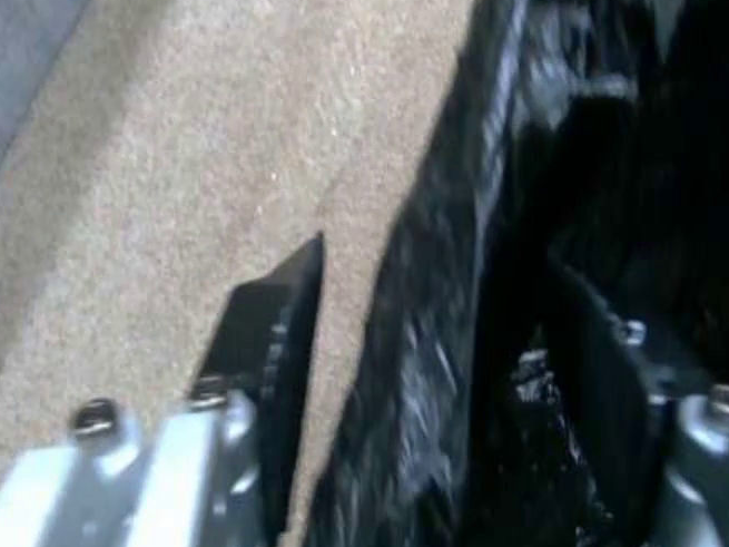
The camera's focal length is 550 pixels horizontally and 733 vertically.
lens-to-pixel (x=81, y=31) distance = 411 millimetres
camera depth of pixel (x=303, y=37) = 407 millimetres
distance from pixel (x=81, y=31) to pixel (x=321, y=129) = 188 millimetres
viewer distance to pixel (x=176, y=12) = 414 millimetres
